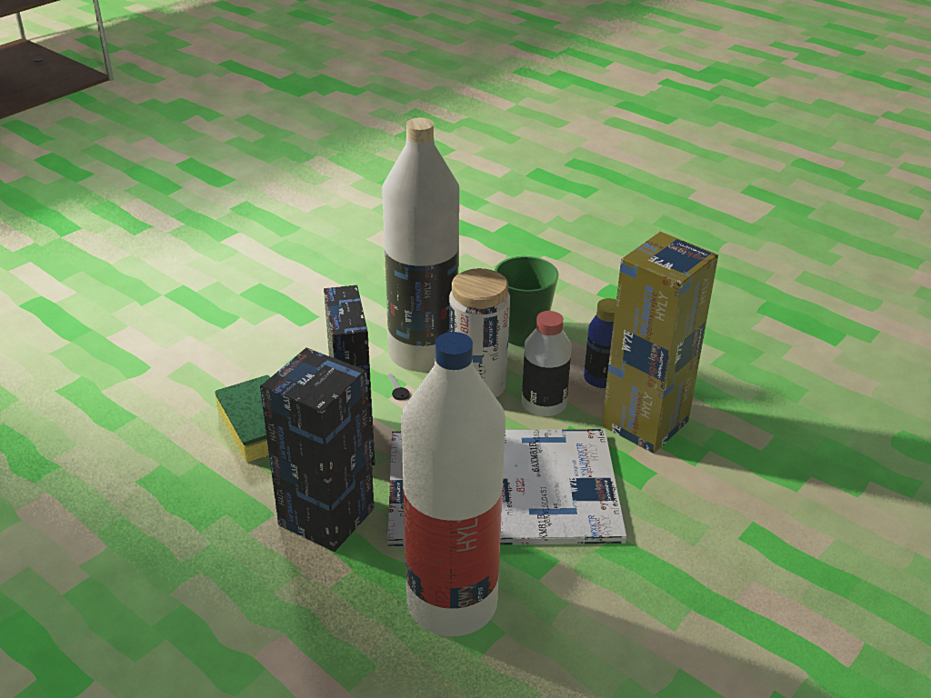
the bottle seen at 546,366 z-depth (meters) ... 1.221
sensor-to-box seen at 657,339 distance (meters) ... 1.131
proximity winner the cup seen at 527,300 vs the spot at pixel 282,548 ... spot at pixel 282,548
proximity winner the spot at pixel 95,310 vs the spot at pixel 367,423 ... spot at pixel 367,423
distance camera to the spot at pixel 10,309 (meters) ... 1.425
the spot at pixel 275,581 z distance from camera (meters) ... 1.061
